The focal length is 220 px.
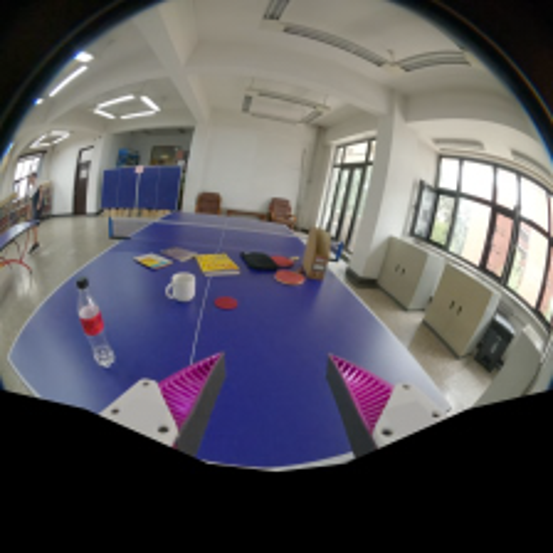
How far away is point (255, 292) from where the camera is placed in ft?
3.108

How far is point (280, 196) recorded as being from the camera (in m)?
6.599

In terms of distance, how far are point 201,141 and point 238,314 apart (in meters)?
6.186

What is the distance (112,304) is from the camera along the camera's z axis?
62.2cm

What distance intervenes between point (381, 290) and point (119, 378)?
375.9 cm

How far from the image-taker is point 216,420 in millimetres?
363

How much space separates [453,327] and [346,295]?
2.079 metres

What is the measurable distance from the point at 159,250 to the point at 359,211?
4442 millimetres

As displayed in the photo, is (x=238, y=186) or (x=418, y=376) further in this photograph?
(x=238, y=186)

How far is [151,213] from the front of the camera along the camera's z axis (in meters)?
5.678

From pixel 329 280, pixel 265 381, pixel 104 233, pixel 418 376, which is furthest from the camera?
pixel 104 233

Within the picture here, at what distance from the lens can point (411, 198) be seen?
317.6 centimetres

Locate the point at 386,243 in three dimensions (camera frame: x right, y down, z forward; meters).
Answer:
(1.853, -0.551, 3.298)

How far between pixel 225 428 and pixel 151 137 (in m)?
9.944

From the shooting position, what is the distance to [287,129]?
5676 millimetres

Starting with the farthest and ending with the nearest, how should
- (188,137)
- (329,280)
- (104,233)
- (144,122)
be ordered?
(188,137) → (144,122) → (104,233) → (329,280)

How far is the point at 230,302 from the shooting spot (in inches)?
32.53

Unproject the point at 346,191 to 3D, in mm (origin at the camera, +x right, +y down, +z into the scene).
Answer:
(1806, -2177, 5072)

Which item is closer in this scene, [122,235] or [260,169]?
[122,235]

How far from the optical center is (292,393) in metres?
0.477

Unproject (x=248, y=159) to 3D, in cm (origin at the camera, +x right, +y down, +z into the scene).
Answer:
(-87.8, -356.2, 588.8)

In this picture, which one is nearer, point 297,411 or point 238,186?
point 297,411

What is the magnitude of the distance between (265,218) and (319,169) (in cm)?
239.5
